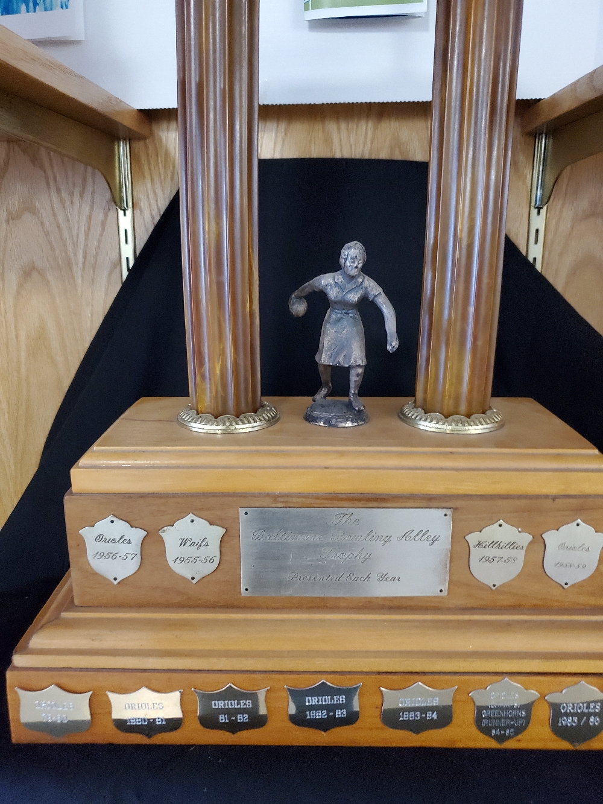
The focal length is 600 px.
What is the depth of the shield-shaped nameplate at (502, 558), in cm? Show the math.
Edge pixels: (498, 520), (498, 586)
Actual size ≈ 3.8 cm
Apparent size = 586 − 520 = 66 px
Depth = focal length × actual size / apparent size = 600 × 3.8 / 66 = 34.5 cm
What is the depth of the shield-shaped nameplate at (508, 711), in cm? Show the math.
Edge pixels: (469, 694), (529, 723)
Actual size ≈ 3.8 cm
Apparent size = √((529 − 469)² + (723 − 694)²) = 67 px
Depth = focal length × actual size / apparent size = 600 × 3.8 / 67 = 34.0 cm
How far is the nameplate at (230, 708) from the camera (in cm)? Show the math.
Edge pixels: (197, 708), (266, 708)
Actual size ≈ 3.9 cm
Apparent size = 266 − 197 = 69 px
Depth = focal length × actual size / apparent size = 600 × 3.9 / 69 = 33.9 cm
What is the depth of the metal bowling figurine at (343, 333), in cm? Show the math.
Edge pixels: (341, 250), (364, 423)
Actual size ≈ 11.5 cm
Apparent size = √((364 − 341)² + (423 − 250)²) = 175 px
Depth = focal length × actual size / apparent size = 600 × 11.5 / 175 = 39.4 cm
